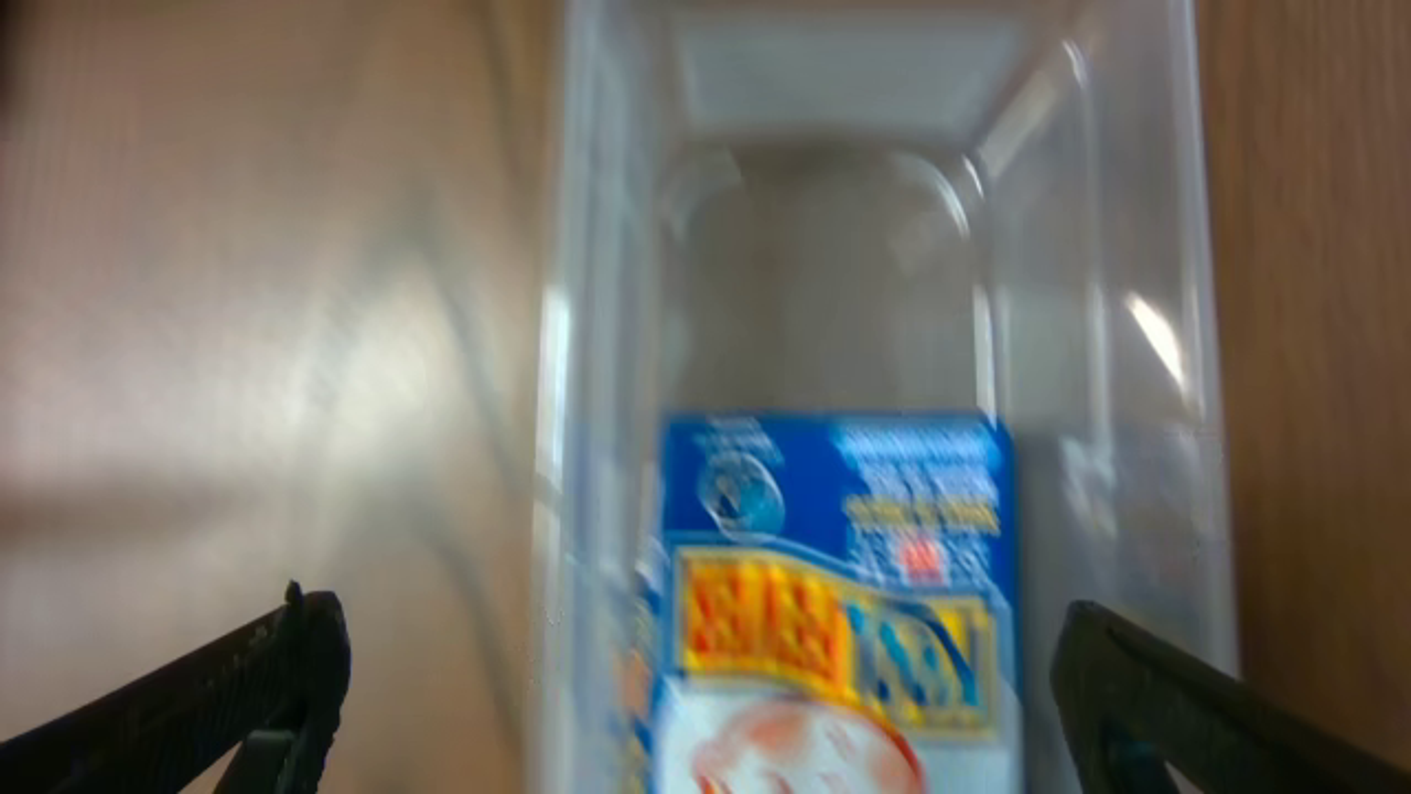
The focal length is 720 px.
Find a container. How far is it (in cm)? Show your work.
Location: (885, 184)
Endpoints: (541, 397), (1218, 397)
Size in the image = 1218 − 541 = 677 px
Actual size ≈ 22.8 cm
Distance = focal length × actual size ÷ size in the image = 720 × 22.8 ÷ 677 = 24.2 cm
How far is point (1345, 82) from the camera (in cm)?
24.6
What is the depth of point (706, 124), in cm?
25.4
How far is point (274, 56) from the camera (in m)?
0.265
